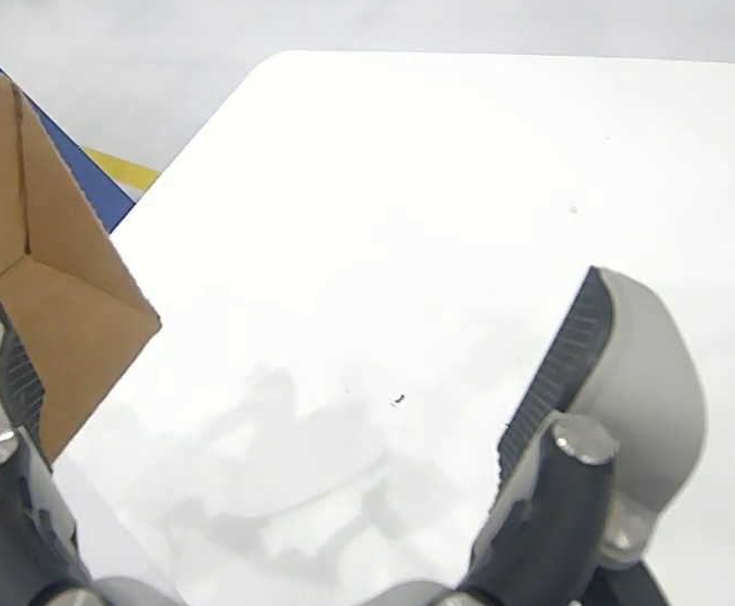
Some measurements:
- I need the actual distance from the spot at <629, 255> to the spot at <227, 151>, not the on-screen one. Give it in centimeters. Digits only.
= 47.5
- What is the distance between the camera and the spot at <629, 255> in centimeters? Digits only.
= 42.7
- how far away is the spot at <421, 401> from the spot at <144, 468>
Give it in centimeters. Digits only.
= 25.0
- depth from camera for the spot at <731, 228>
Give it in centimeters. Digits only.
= 41.4
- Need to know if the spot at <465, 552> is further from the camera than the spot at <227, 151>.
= Nope
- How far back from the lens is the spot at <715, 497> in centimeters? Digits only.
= 33.2
